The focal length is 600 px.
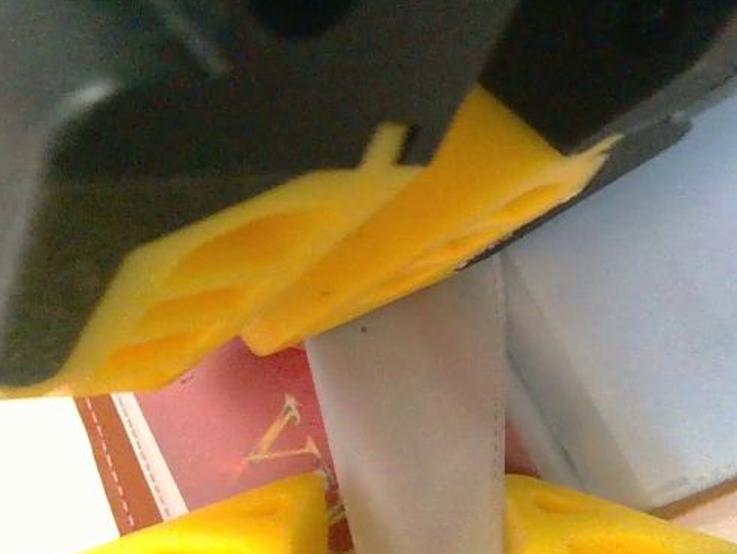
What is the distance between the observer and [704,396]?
3.67 inches

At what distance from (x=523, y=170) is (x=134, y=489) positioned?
0.302 ft

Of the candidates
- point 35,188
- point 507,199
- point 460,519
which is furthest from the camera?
point 460,519

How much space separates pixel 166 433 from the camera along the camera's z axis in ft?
0.36

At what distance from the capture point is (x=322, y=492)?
0.09 metres

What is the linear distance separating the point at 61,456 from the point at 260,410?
0.05 meters

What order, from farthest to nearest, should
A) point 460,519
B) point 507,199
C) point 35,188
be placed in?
point 460,519 > point 507,199 > point 35,188

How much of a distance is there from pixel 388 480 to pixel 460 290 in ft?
0.10

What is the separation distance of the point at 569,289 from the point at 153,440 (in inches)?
3.16

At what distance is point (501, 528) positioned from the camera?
0.08 meters

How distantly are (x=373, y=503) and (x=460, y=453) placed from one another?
0.02 m

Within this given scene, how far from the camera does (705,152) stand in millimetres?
97

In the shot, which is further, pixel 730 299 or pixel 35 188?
pixel 730 299

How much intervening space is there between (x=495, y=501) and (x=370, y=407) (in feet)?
0.08

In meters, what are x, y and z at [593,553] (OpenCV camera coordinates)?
(0.027, 0.033, 0.069)

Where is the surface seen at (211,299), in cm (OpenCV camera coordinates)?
(-1.5, 0.2, 5.7)

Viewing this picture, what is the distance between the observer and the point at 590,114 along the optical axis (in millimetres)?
53

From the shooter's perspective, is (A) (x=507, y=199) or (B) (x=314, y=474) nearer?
(A) (x=507, y=199)

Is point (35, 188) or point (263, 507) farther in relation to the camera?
point (263, 507)

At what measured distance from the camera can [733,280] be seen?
9.4 cm

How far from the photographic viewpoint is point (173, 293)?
4.7 centimetres

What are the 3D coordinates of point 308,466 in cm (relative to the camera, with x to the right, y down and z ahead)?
(-1.0, 3.2, 10.1)

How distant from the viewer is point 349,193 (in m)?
0.04
